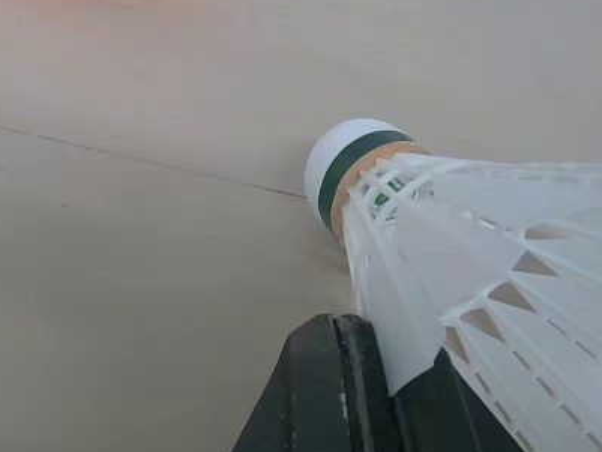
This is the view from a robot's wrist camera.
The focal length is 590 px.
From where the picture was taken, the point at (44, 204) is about 12.7 cm away.
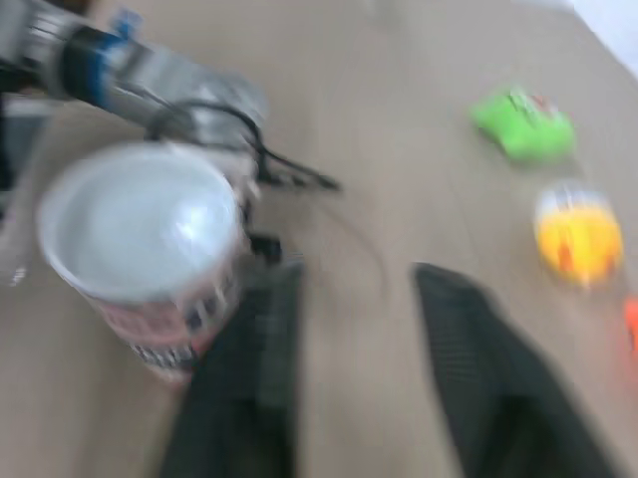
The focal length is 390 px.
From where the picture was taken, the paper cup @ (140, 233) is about 15.0 cm away.
